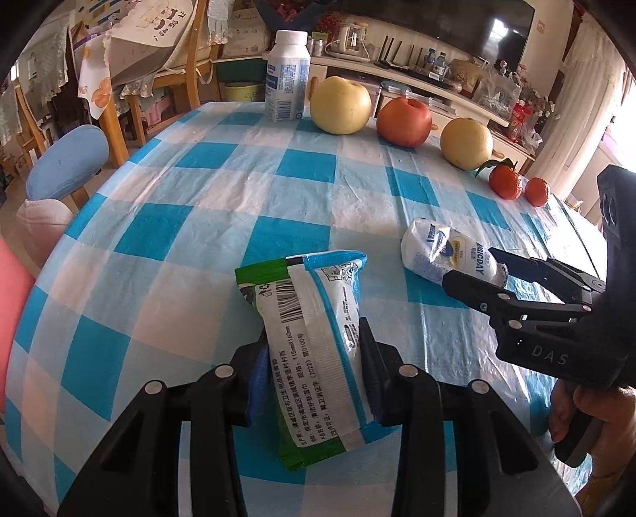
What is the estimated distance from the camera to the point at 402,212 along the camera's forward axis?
0.686 ft

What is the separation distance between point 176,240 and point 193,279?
40 millimetres

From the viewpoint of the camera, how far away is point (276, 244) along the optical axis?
16.7cm

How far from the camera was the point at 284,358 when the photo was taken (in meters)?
0.095

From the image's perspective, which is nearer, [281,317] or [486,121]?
[281,317]

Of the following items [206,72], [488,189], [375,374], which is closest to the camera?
[375,374]

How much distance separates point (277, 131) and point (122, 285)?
9.79 inches

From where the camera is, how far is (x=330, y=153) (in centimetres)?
25.4

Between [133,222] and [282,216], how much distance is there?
0.129 m

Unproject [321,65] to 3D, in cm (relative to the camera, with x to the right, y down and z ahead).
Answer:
(0.8, -99.0, 92.7)

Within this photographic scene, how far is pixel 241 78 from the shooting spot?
1043 millimetres

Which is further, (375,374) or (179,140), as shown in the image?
(179,140)

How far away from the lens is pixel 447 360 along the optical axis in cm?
13.2

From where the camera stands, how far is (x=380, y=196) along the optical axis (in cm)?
21.8

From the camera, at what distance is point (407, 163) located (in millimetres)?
270

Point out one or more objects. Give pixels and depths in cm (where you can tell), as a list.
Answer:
- white bottle (288, 76): 24.0 cm
- blue-checked tablecloth (191, 223): 16.7 cm
- blue stool (68, 159)
- pouch (437, 251): 15.6 cm

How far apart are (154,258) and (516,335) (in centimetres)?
21.9

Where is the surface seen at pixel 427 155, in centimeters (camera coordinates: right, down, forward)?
(15.3, -15.3, 29.9)
